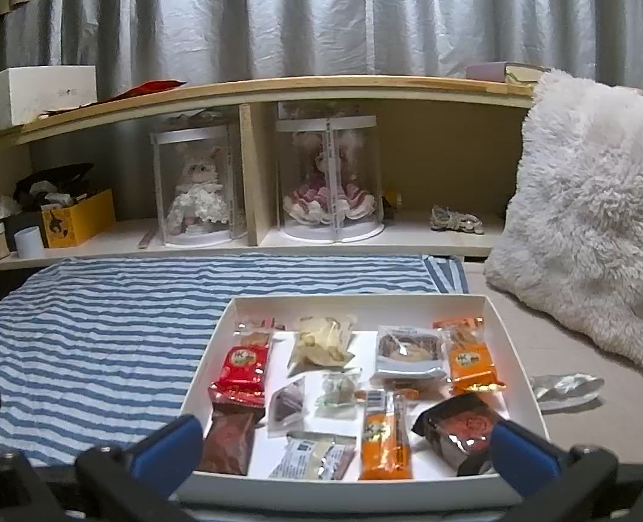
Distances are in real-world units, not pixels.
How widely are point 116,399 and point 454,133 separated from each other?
0.830 metres

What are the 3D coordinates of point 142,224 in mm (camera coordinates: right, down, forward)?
(-411, -92, 978)

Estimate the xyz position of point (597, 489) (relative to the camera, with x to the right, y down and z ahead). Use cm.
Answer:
(5.1, 4.1, 6.3)

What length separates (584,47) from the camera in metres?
0.834

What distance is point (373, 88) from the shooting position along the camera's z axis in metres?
0.664

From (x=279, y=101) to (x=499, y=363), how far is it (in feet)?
1.825

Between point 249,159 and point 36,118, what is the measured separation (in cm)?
47.2

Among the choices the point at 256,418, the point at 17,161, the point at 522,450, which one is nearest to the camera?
the point at 522,450

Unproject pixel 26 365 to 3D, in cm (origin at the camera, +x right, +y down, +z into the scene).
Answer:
(-39.3, 12.3, 48.6)

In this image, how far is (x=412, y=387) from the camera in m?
0.437

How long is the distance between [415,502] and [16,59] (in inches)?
54.36

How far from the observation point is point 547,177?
56.1 cm

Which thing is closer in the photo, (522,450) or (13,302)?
(522,450)

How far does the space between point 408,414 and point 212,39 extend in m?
0.939

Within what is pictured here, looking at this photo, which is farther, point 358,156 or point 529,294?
point 358,156

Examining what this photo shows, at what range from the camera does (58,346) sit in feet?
1.733

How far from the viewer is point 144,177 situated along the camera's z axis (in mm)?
1061

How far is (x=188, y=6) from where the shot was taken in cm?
92.8

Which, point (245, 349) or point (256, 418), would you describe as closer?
point (256, 418)

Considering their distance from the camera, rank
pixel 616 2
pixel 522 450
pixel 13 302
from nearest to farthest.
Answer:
pixel 522 450 < pixel 13 302 < pixel 616 2

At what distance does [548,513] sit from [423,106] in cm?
95.8

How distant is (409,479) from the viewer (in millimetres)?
326

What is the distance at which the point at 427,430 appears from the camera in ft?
1.215
